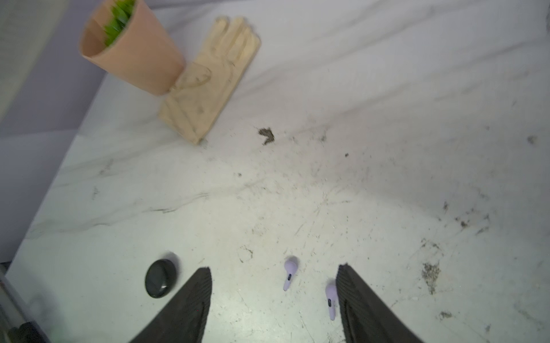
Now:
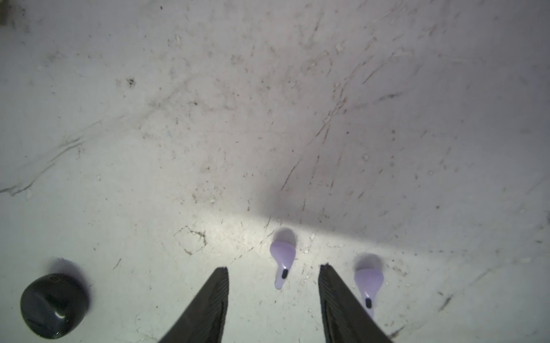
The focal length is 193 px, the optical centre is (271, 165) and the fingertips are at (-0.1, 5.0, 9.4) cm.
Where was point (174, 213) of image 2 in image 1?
[240, 237]
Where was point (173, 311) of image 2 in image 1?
[221, 299]
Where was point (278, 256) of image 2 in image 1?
[288, 271]
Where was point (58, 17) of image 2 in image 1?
[219, 146]
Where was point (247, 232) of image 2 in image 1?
[274, 255]
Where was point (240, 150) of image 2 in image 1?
[279, 212]
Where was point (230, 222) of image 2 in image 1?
[267, 247]
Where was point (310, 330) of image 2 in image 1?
[298, 325]
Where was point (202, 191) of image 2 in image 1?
[257, 228]
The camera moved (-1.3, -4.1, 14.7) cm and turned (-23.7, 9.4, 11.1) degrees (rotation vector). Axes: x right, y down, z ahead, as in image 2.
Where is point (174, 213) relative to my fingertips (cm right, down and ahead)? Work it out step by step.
In image 1: (240, 237)
Lens distortion: small, but non-square pixels can throw off triangulation
Depth ≈ 13.8 cm
Right of the camera ≈ -7.0 cm
Down from the camera ≈ 3.2 cm
Offset = (right, down, depth) - fingertips = (-7.0, 3.2, 13.8) - (-0.1, 5.0, 9.4) = (-6.9, -1.8, 4.4) cm
Between the fingers? no
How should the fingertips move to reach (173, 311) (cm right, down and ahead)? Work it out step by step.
In image 1: (221, 299)
Lens distortion: small
With the camera's turn undone = (221, 299) rotated by (23.7, -9.4, -11.1) degrees = (214, 215)
Shift in y = 215 - 311 = -96 px
Pixels from centre = 215 - 165 = 50 px
Depth = (focal length × move down - pixels from centre × move ahead) / shift = (193 × (-4.1) - 50 × 14.7) / (-96) = (-791.3 - 735) / (-96) = -1526.3 / (-96) = 15.9 cm
Right of the camera ≈ -8.1 cm
Down from the camera ≈ 11.3 cm
Offset = (right, down, depth) - fingertips = (-8.1, 11.3, 15.9) - (-0.1, 5.0, 9.4) = (-8.0, 6.3, 6.5) cm
Between the fingers? no
